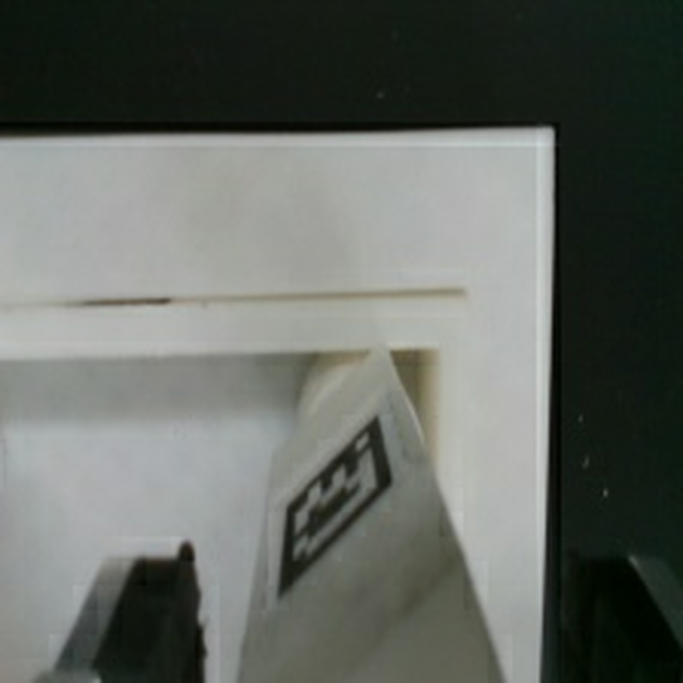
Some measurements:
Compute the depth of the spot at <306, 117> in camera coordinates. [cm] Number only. 13.5
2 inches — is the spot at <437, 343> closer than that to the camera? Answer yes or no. no
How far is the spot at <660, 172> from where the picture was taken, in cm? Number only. 14.2
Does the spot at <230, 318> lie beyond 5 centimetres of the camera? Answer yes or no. yes
